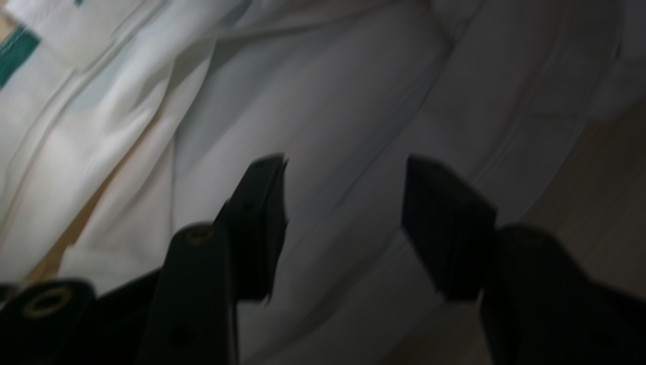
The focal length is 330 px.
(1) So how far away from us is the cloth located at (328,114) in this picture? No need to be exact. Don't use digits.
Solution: twenty centimetres
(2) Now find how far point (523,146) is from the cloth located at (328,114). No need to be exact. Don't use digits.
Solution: eleven centimetres
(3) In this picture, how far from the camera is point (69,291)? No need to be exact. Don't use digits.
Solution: six centimetres
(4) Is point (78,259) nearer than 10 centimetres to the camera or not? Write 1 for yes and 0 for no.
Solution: 0
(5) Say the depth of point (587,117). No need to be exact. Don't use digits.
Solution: twelve centimetres
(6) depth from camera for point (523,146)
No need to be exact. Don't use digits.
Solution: fourteen centimetres
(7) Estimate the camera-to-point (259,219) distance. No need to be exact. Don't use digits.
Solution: eight centimetres
